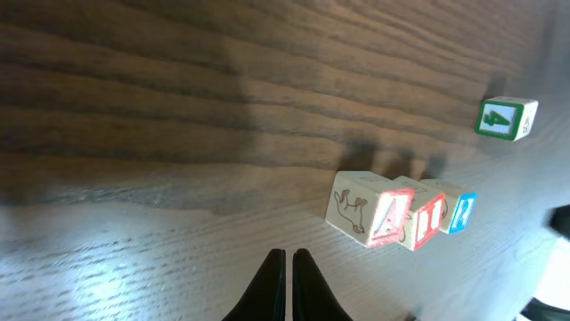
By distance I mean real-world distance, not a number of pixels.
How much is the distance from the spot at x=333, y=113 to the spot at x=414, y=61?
Straight line: 6.9 centimetres.
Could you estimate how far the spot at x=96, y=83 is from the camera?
8.3 centimetres.
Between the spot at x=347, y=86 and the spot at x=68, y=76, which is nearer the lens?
The spot at x=68, y=76 is in front.
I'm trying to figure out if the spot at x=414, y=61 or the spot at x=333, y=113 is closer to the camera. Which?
The spot at x=333, y=113 is closer to the camera.
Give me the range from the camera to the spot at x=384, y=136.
Depth: 17.3 centimetres.
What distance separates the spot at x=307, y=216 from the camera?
It's about 15.3 centimetres away.
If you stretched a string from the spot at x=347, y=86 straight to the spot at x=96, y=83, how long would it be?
Roughly 10.5 centimetres in a straight line.
